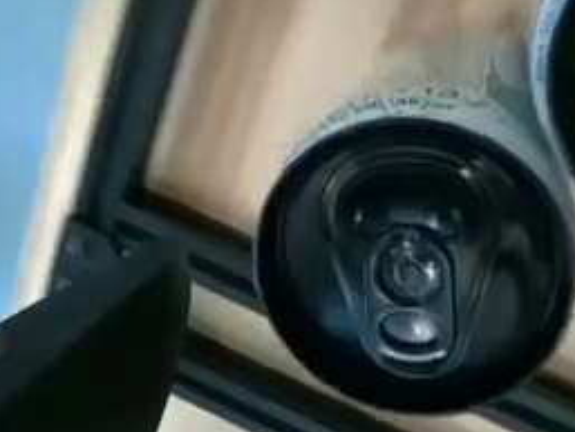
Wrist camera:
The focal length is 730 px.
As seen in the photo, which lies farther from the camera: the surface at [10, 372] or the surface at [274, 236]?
surface at [274, 236]

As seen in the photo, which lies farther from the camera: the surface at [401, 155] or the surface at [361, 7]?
surface at [361, 7]

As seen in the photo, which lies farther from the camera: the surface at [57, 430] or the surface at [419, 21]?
surface at [419, 21]

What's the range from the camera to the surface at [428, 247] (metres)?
0.119

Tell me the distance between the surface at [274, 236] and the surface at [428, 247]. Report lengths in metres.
0.028

